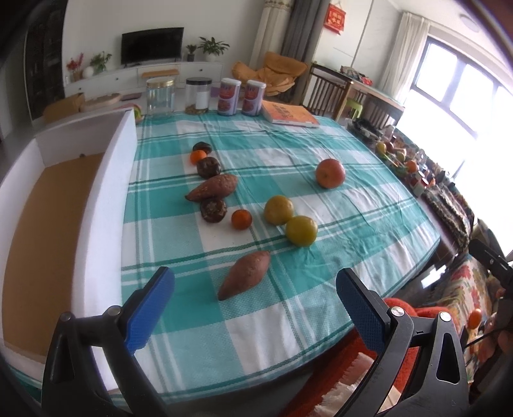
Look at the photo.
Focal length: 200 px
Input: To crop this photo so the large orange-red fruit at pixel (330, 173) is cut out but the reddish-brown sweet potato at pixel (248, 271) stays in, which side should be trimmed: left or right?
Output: right
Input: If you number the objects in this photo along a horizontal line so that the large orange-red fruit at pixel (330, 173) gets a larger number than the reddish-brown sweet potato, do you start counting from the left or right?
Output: left
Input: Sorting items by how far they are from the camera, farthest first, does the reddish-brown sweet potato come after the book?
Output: yes
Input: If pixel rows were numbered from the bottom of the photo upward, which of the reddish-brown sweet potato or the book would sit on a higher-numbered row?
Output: the book
